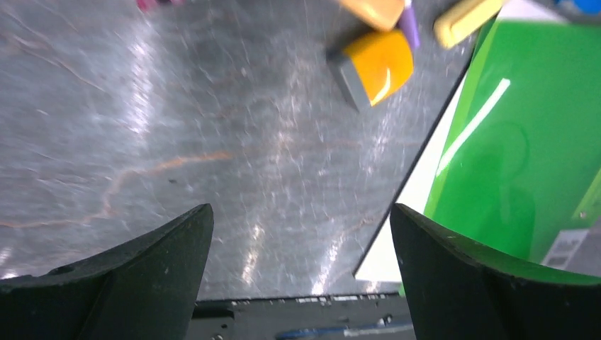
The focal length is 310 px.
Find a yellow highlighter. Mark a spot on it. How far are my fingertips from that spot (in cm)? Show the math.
Where the fingertips would meet: pixel (301, 209), depth ≈ 14.9 cm
Yellow highlighter: pixel (372, 65), depth ≈ 20.8 cm
Forward = object depth − fingertip depth = 20.8 − 14.9 = 5.9 cm
Right of the fingertips ≈ 4.7 cm
Down from the fingertips ≈ -9.0 cm
Total distance = √(forward² + right² + down²) = √(5.9² + 4.7² + (-9.0)²) = 11.7 cm
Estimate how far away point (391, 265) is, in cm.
35.8
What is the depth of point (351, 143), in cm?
26.2
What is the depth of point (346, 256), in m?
0.33
